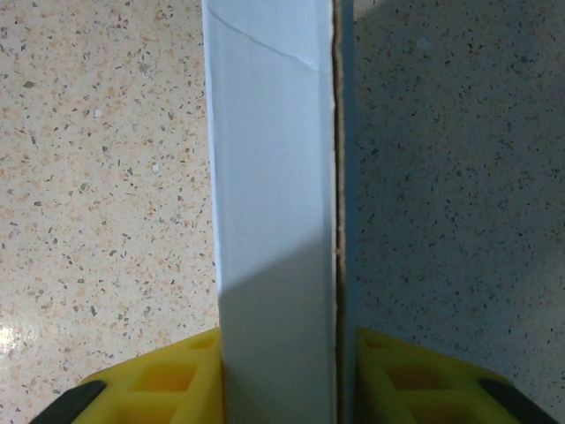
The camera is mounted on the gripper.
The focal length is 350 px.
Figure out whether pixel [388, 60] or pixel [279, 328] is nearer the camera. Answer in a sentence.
It looks like pixel [279, 328] is nearer.

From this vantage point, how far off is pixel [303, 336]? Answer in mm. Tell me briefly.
69 millimetres.

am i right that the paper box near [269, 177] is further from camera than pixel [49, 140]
no

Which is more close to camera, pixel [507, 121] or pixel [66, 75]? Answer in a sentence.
Pixel [66, 75] is the nearer one.

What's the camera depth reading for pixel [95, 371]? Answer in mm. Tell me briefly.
191 millimetres or so.

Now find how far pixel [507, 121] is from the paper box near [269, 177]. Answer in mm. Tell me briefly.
approx 218 millimetres

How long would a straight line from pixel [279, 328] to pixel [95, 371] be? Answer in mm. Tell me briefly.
Roughly 172 millimetres.

